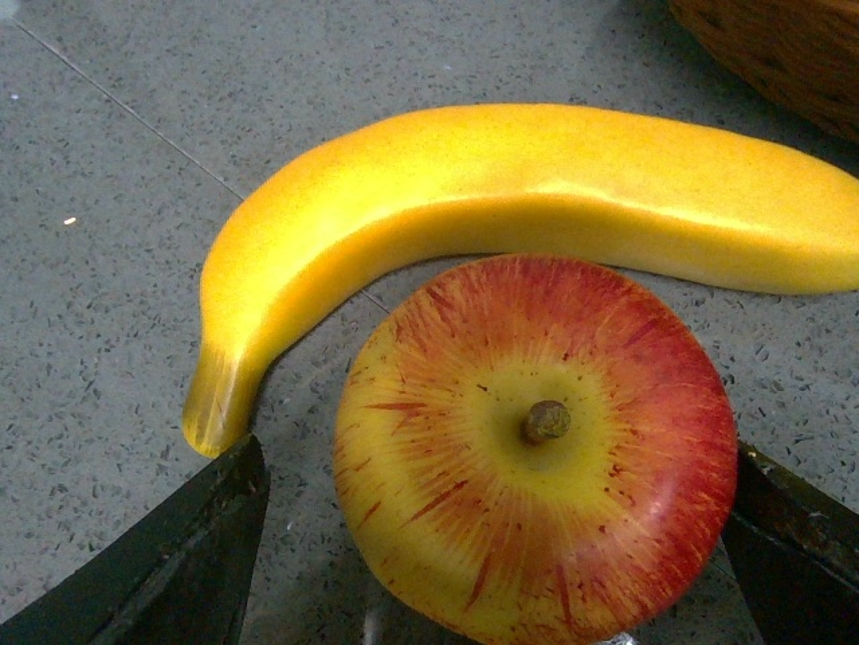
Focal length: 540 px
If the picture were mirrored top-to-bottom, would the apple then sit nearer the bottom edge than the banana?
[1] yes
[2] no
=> [2]
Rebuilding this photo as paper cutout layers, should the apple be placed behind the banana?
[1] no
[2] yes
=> [1]
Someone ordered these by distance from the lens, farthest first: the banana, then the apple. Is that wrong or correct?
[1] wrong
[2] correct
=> [2]
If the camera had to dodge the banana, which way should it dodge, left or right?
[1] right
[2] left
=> [2]
